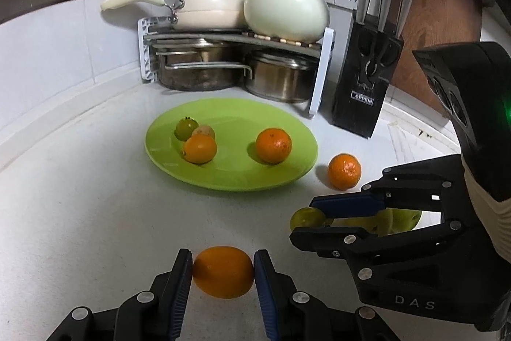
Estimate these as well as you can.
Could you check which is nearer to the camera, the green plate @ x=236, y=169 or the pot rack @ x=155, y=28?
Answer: the green plate
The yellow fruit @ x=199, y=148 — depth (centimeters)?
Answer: around 23.1 centimeters
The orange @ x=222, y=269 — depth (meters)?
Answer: around 0.115 meters
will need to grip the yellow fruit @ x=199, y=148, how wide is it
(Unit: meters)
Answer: around 0.037 meters
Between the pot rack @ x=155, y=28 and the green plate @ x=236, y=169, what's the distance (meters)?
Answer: around 0.425 meters
